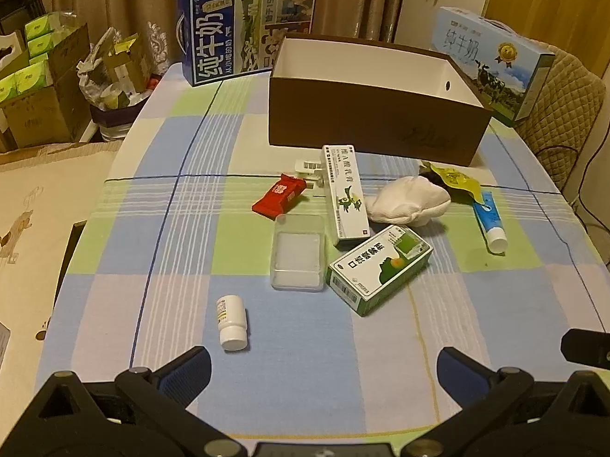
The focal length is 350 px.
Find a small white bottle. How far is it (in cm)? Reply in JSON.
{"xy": [231, 309], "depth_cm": 30.8}
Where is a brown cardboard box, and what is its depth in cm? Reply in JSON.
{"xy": [383, 98], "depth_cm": 44.4}
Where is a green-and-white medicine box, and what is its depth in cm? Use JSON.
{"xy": [380, 266], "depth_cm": 35.6}
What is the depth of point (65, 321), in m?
0.300
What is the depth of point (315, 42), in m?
0.576
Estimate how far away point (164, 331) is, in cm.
31.6
